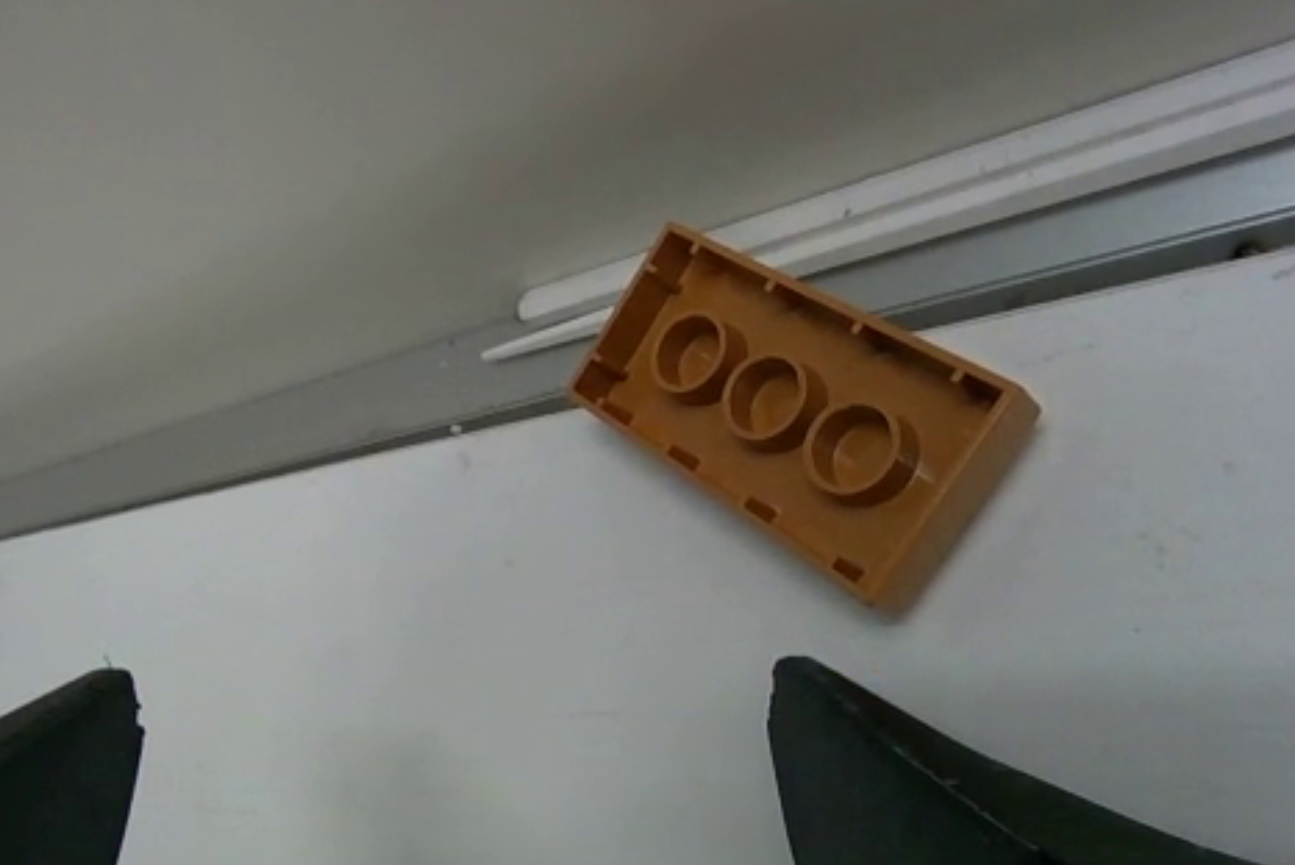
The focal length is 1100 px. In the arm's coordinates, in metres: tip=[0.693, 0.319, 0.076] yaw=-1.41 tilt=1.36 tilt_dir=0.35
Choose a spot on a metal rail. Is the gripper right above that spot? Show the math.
Metal rail: pixel (293, 413)
Where the gripper would land: (607, 733)
Gap right in the picture ≈ -0.101 m
Gap up in the picture ≈ 0.102 m
Picture right, in the arm's axes = (cos(yaw), sin(yaw)) = (cos(-1.41), sin(-1.41)) = (0.160, -0.987)
Picture up, in the arm's axes = (-sin(yaw), cos(yaw)) = (0.987, 0.160)
Move = gap right × picture right + gap up × picture up = -0.101 × (0.160, -0.987) + 0.102 × (0.987, 0.160) = (0.085, 0.116) m
New position = tip + move = (0.693, 0.319) + (0.085, 0.116) = (0.778, 0.435) m
Length of the move = √(0.085² + 0.116²) = 0.144 m
Lined up (within 0.02 m)? 0.144 ≥ 0.02, so no
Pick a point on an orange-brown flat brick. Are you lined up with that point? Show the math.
Orange-brown flat brick: pixel (807, 407)
Where the gripper would land: (607, 733)
Gap right in the picture ≈ 0.044 m
Gap up in the picture ≈ 0.036 m
Picture right, in the arm's axes = (cos(yaw), sin(yaw)) = (cos(-1.41), sin(-1.41)) = (0.160, -0.987)
Picture up, in the arm's axes = (-sin(yaw), cos(yaw)) = (0.987, 0.160)
Move = gap right × picture right + gap up × picture up = 0.044 × (0.160, -0.987) + 0.036 × (0.987, 0.160) = (0.043, -0.038) m
New position = tip + move = (0.693, 0.319) + (0.043, -0.038) = (0.736, 0.281) m
Length of the move = √(0.043² + (-0.038)²) = 0.057 m
Lined up (within 0.02 m)? 0.057 ≥ 0.02, so no
